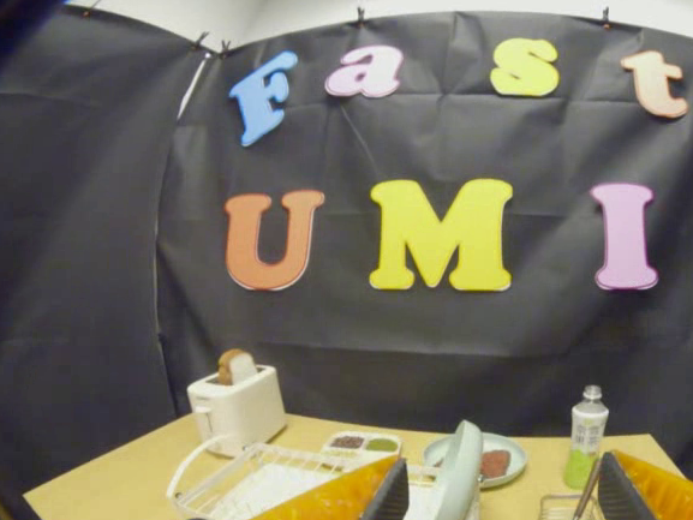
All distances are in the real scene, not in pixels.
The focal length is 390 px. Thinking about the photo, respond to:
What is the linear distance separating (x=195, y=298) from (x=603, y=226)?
1106mm

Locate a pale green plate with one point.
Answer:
(454, 491)

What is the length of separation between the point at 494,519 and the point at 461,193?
0.773m

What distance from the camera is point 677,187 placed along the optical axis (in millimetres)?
650

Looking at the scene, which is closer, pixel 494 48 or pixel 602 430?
pixel 602 430

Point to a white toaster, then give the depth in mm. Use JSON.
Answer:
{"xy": [239, 406], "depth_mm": 676}

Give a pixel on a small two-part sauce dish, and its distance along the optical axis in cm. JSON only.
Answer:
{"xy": [363, 443], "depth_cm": 71.1}

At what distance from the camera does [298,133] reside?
1029 mm

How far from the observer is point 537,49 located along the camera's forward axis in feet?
2.737

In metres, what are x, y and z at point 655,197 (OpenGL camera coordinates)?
(0.692, 0.200, -0.683)

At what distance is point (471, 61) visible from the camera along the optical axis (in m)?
0.891

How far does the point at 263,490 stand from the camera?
0.522m

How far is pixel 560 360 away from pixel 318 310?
603 mm

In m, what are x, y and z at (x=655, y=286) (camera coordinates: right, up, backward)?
(0.694, -0.053, -0.677)

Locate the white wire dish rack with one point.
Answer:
[254, 482]

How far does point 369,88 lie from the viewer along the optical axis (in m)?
0.969

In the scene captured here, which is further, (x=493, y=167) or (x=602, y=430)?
(x=493, y=167)

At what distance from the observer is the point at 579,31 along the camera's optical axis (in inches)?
31.48

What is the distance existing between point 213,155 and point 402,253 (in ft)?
2.327

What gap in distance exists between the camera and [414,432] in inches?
30.09

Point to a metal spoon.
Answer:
(585,496)

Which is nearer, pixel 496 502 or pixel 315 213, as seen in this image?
pixel 496 502
